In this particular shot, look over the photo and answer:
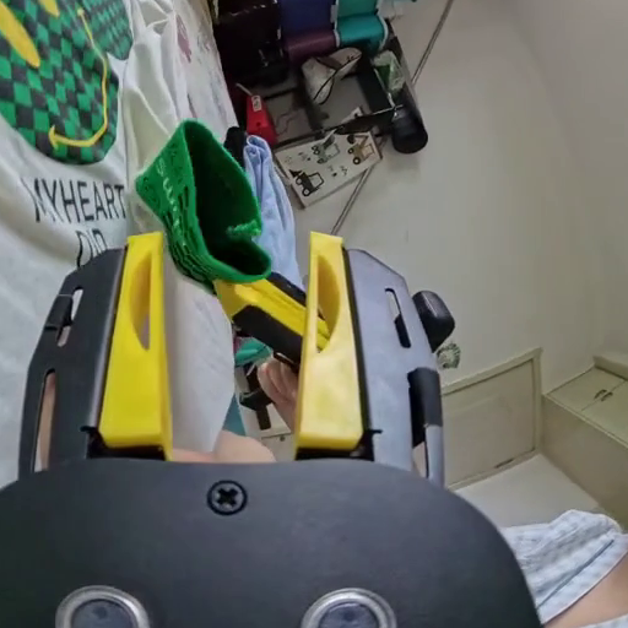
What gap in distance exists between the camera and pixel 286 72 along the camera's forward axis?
214.9cm

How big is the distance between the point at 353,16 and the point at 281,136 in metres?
1.062

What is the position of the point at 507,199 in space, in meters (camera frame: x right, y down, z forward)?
(1.693, -0.861, 2.661)

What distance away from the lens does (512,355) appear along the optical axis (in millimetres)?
2951

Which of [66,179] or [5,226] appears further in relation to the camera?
[66,179]

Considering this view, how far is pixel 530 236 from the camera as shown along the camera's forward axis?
2.737 m

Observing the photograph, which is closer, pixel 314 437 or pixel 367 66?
pixel 314 437

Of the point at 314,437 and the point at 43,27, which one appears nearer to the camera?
the point at 314,437

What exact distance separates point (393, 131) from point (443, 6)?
1491 millimetres

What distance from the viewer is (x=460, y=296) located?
9.242ft

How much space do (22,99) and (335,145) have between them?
2506 mm

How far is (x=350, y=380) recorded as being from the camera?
8.1 centimetres

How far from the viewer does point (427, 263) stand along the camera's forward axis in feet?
9.013

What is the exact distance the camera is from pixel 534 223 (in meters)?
2.716

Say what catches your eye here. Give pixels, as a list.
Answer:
- green cloth (201, 204)

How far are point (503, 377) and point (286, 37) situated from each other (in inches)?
128.28

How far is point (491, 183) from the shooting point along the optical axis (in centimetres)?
262.7

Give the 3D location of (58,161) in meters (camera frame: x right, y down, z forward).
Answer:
(-0.167, -0.095, 0.168)
